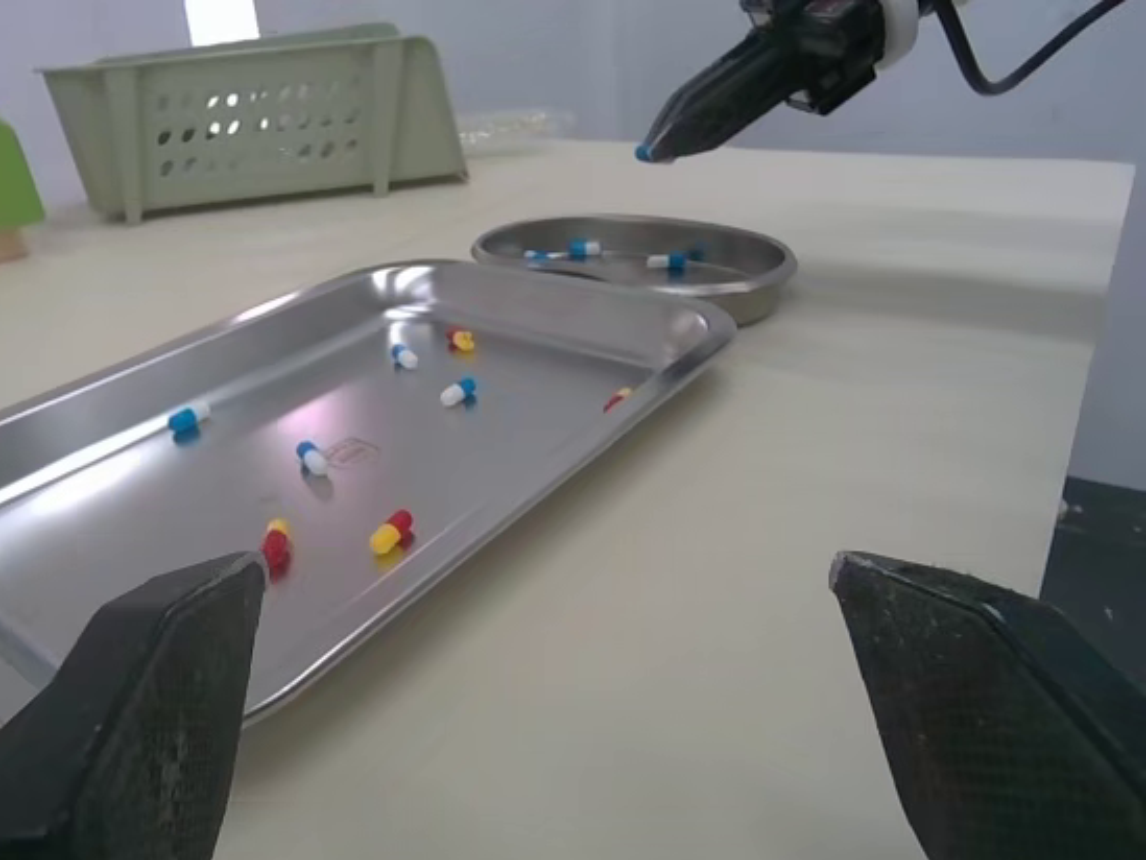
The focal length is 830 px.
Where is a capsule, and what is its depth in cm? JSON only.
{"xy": [397, 531], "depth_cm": 25.5}
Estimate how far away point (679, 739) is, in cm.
18.6
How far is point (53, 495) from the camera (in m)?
0.30
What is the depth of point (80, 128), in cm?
65.7
